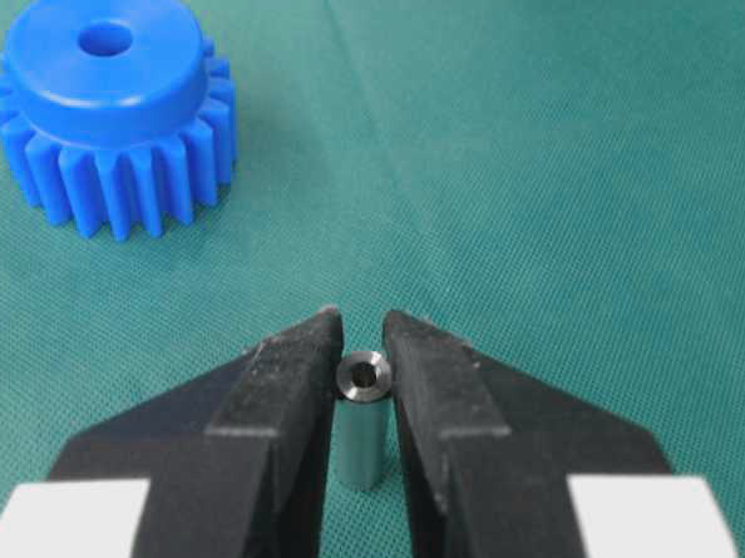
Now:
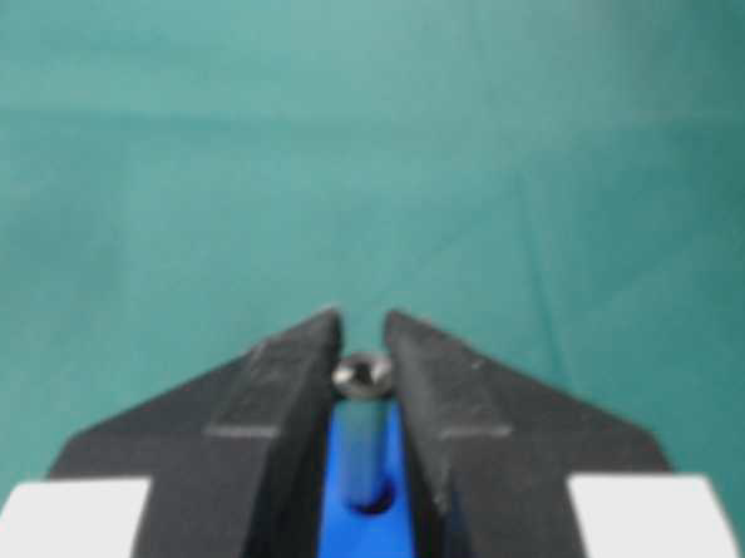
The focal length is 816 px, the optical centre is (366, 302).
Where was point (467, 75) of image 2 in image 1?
out of view
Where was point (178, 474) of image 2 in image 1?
on the gripper
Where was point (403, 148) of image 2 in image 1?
out of view
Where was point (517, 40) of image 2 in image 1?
out of view
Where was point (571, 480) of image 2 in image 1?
on the gripper
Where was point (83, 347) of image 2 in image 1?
out of view
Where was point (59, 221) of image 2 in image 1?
out of view
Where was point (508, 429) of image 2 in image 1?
on the gripper
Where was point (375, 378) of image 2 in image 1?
moved
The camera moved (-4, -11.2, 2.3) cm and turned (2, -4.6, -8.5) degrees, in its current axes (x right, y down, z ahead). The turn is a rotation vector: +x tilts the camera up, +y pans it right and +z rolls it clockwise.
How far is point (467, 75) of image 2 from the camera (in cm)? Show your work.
In image 1: out of view, so can't triangulate
Depth by eye ≈ 35.6 cm
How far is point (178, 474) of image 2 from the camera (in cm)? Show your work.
In image 1: it moves with the camera, so can't triangulate
Depth by eye ≈ 7.7 cm
